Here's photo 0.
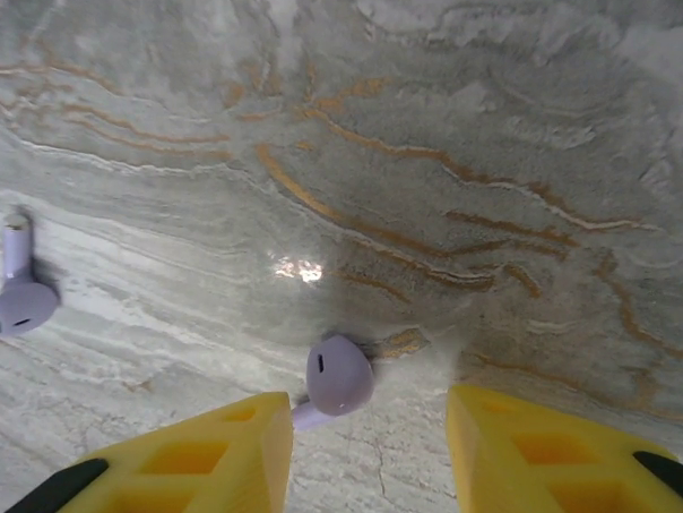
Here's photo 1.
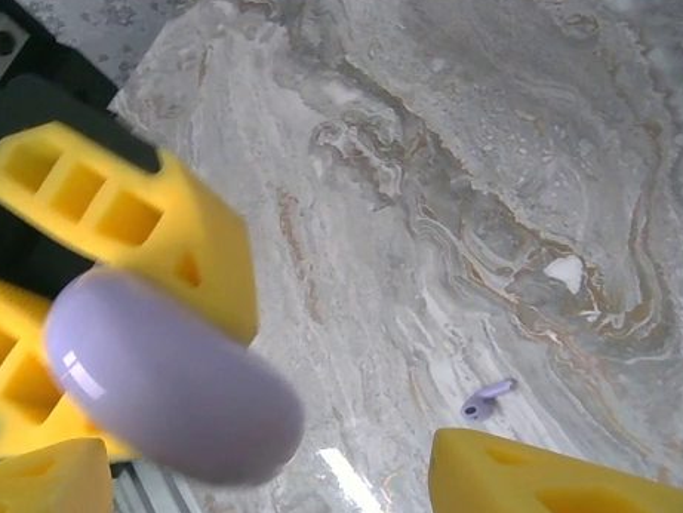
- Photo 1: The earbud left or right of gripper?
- right
